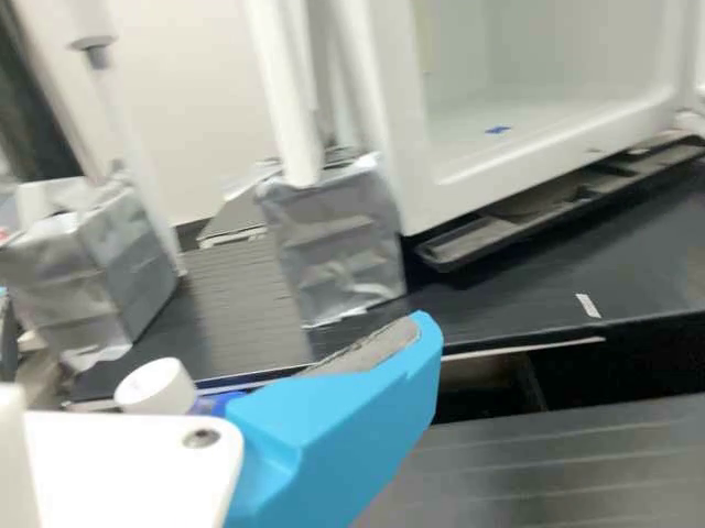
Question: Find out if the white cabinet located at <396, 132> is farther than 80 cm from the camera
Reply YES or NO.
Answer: NO.

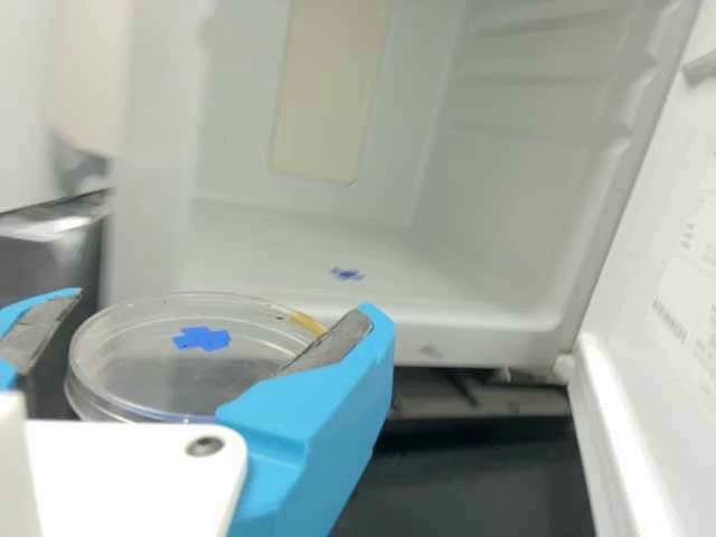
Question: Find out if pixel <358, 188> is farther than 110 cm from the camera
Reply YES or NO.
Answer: NO.

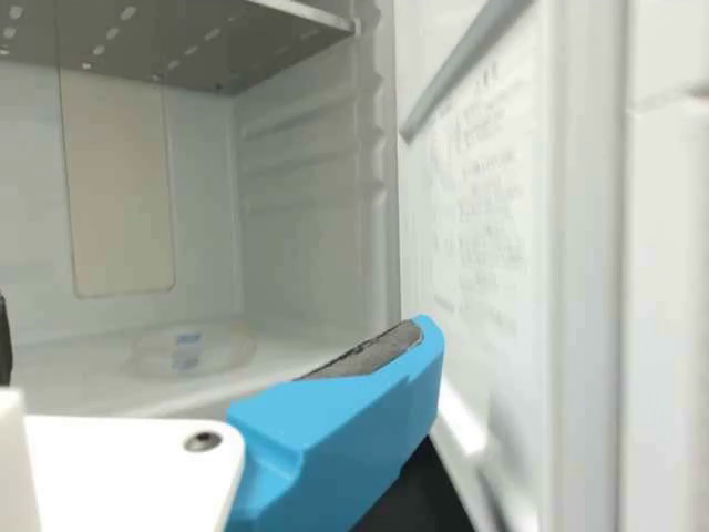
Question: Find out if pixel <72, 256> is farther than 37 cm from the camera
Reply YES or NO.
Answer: YES.

